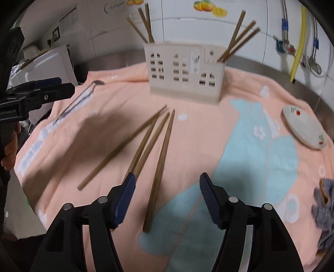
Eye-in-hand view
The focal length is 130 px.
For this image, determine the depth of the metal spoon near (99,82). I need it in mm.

I'd estimate 384 mm.

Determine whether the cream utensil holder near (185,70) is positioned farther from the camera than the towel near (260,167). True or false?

True.

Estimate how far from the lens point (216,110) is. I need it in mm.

The depth is 275 mm.

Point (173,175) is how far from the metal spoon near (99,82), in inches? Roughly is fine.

approx 16 in

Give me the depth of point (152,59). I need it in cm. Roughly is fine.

About 26 cm.

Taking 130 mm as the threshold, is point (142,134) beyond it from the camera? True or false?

True.

